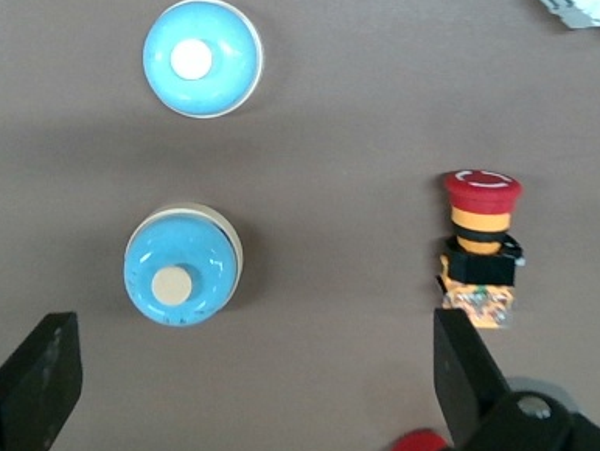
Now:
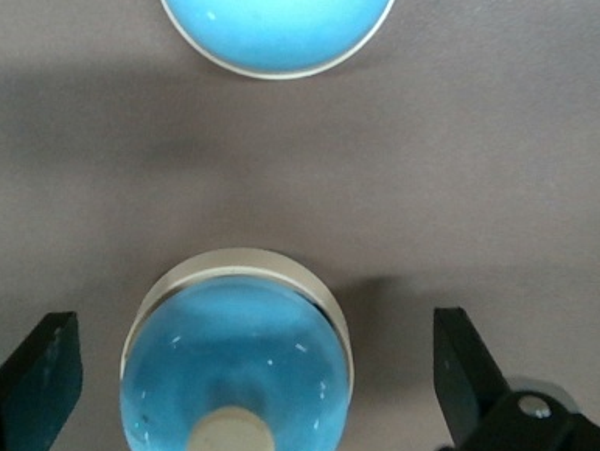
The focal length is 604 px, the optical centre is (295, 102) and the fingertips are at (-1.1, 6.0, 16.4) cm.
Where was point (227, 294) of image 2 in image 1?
[177, 221]
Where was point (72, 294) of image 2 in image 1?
[102, 228]
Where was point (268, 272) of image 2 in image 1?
[198, 212]
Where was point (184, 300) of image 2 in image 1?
[155, 223]
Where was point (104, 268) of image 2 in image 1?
[119, 213]
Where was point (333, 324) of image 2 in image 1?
[229, 238]
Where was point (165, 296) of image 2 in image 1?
[147, 222]
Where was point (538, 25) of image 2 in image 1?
[335, 92]
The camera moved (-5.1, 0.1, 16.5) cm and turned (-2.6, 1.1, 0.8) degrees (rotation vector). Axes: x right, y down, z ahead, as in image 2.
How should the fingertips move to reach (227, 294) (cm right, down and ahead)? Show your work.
Same point in image 1: (177, 221)
Lens distortion: small
Without the rotation = (177, 221) rotated by (2.6, -1.1, -0.8) degrees = (167, 195)
Disparity in y = 195 - 294 = -99 px
Pixels from centre = 195 - 102 = 93 px
Depth = (focal length · move down - pixels from centre · move ahead) / disparity = (604 · 0.1 - 93 · 16.5) / (-99) = (60.4 - 1534.5) / (-99) = -1474.1 / (-99) = 14.9 cm
Right of the camera = (x - centre x) · depth / focal length = (227 - 295) · 14.9 / 604 = -1.7 cm
Down from the camera = (y - centre y) · depth / focal length = (294 - 102) · 14.9 / 604 = 4.7 cm
From the fingertips = (right, down, depth) - fingertips = (-1.7, 4.7, 14.9) - (-1.1, 6.0, 16.4) = (-0.6, -1.3, -1.5) cm
Between the fingers? maybe
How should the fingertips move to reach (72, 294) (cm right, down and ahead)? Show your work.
Same point in image 1: (102, 228)
Lens distortion: small
Without the rotation = (102, 228) rotated by (2.6, -1.1, -0.8) degrees = (92, 203)
Disparity in y = 203 - 294 = -91 px
Pixels from centre = 203 - 102 = 101 px
Depth = (focal length · move down - pixels from centre · move ahead) / disparity = (604 · 0.1 - 101 · 16.5) / (-91) = (60.4 - 1666.5) / (-91) = -1606.1 / (-91) = 17.6 cm
Right of the camera = (x - centre x) · depth / focal length = (72 - 295) · 17.6 / 604 = -6.5 cm
Down from the camera = (y - centre y) · depth / focal length = (294 - 102) · 17.6 / 604 = 5.6 cm
From the fingertips = (right, down, depth) - fingertips = (-6.5, 5.6, 17.6) - (-1.1, 6.0, 16.4) = (-5.4, -0.4, 1.2) cm
Between the fingers? no
